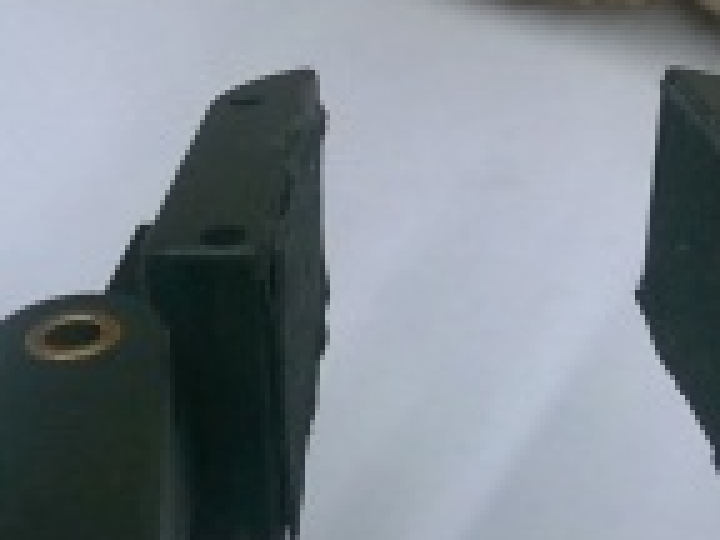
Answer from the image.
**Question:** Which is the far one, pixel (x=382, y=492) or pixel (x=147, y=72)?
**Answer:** Pixel (x=147, y=72)

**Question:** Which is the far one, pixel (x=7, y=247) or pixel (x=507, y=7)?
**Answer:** Pixel (x=507, y=7)

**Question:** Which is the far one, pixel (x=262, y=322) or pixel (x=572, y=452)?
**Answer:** Pixel (x=572, y=452)

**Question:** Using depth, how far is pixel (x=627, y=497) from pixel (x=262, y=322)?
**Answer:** 9.8 cm

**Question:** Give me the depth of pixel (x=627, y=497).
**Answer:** 16.2 cm

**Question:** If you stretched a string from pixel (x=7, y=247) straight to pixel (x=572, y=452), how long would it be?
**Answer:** 9.5 cm

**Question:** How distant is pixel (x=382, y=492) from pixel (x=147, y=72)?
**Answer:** 8.6 cm

